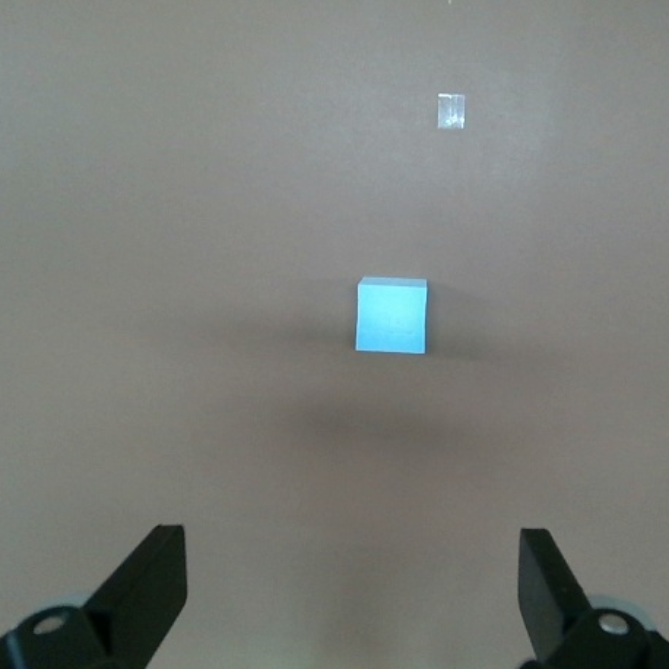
To face the blue block head-on, the arm should shift in its camera frame up.
The left/right displacement of the blue block relative to the tool tip is 10 mm right.
The distance between the camera and the blue block comes out to 497 mm.
